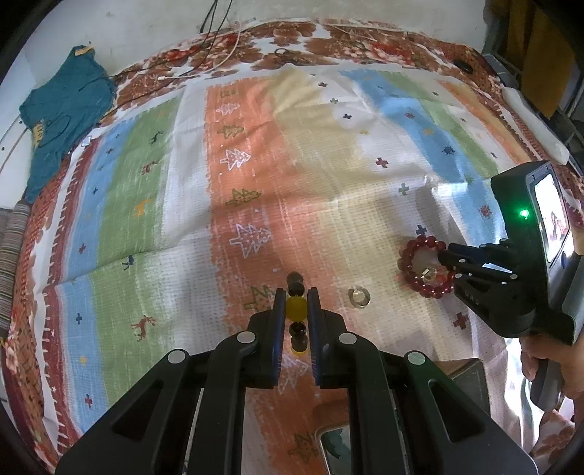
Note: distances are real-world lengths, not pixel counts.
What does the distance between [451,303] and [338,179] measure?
0.199 meters

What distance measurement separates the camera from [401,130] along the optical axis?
1.040 ft

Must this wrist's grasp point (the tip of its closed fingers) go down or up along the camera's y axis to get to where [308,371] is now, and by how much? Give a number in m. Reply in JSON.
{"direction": "down", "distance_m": 0.084}

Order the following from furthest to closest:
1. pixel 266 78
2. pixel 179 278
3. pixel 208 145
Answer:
pixel 266 78, pixel 208 145, pixel 179 278

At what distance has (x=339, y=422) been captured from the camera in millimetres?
114

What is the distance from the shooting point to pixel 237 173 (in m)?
0.279

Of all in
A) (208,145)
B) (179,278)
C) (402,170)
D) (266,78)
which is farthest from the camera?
(266,78)

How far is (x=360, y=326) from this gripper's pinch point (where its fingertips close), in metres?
0.103

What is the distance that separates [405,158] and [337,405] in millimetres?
322

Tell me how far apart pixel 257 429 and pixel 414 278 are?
8.51 inches

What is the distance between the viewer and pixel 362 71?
436 millimetres

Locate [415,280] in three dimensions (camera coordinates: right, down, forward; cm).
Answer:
(12.7, 4.2, 21.3)

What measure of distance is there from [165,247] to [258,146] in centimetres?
18.8

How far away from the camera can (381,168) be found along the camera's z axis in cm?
27.7

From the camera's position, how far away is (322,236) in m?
0.240

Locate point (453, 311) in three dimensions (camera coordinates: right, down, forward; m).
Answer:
(0.174, 0.077, 0.194)

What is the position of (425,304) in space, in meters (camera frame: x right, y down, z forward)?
(0.138, 0.067, 0.204)

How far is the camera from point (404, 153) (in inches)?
11.44

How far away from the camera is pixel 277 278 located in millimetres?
220

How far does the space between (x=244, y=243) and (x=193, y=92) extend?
406 millimetres

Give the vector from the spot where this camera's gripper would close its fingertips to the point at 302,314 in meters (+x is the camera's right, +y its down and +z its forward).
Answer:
(0.004, 0.004, -0.015)

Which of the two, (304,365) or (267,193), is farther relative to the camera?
(267,193)

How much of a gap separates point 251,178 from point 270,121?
4.87 inches

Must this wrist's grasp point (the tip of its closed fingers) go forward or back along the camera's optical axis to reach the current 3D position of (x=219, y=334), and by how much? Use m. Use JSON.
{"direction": "forward", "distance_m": 0.058}

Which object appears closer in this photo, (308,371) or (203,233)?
(308,371)

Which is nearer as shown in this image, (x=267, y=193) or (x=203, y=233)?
(x=203, y=233)

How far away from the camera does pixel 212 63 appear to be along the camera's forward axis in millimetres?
449
